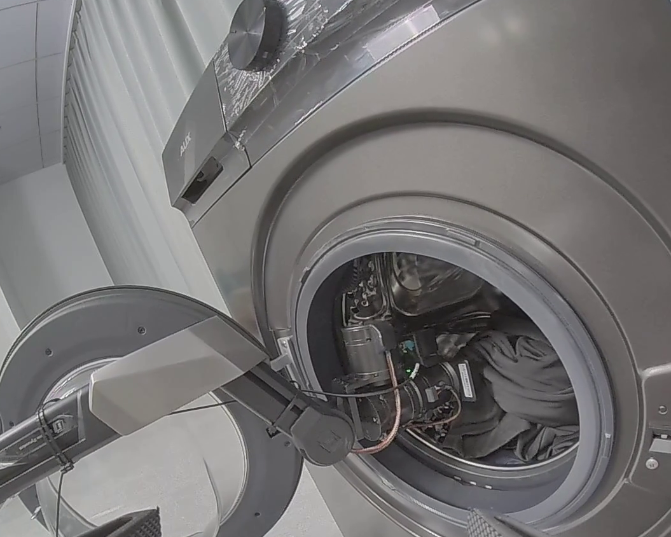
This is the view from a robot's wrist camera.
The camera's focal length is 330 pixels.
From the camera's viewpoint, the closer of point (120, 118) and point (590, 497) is point (590, 497).
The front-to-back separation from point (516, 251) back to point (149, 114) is 127.1 centimeters.
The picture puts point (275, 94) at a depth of 24.6 centimeters.
